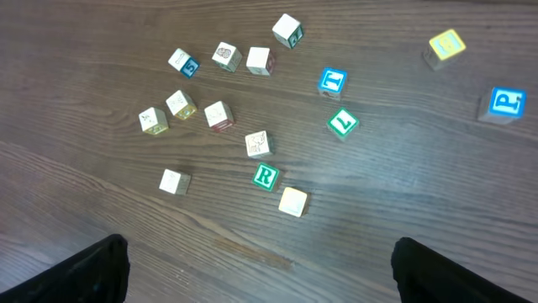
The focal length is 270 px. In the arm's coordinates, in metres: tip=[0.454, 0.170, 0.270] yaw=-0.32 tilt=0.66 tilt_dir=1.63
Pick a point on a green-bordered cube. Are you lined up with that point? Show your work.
Green-bordered cube: pixel (342, 122)
Going straight down, the gripper lands at: (326, 212)
Gap right in the picture ≈ 0.025 m
Gap up in the picture ≈ 0.111 m
Picture right, in the arm's axes = (cos(yaw), sin(yaw)) = (cos(-0.32), sin(-0.32)) = (0.949, -0.315)
Picture up, in the arm's axes = (-sin(yaw), cos(yaw)) = (0.315, 0.949)
Move = gap right × picture right + gap up × picture up = 0.025 × (0.949, -0.315) + 0.111 × (0.315, 0.949) = (0.059, 0.097) m
Goal = tip + move = (0.454, 0.170) + (0.059, 0.097) = (0.513, 0.267) m
Distance to move = √(0.059² + 0.097²) = 0.114 m
Lined up (within 0.02 m)? 0.114 ≥ 0.02, so no
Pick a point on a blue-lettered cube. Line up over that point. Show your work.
Blue-lettered cube: pixel (333, 78)
Going straight down, the gripper lands at: (326, 212)
Gap right in the picture ≈ 0.016 m
Gap up in the picture ≈ 0.170 m
Picture right, in the arm's axes = (cos(yaw), sin(yaw)) = (cos(-0.32), sin(-0.32)) = (0.949, -0.315)
Picture up, in the arm's axes = (-sin(yaw), cos(yaw)) = (0.315, 0.949)
Move = gap right × picture right + gap up × picture up = 0.016 × (0.949, -0.315) + 0.170 × (0.315, 0.949) = (0.069, 0.156) m
Goal = tip + move = (0.454, 0.170) + (0.069, 0.156) = (0.523, 0.326) m
Distance to move = √(0.069² + 0.156²) = 0.171 m
Lined up before the move (within 0.02 m)? 0.171 ≥ 0.02, so no
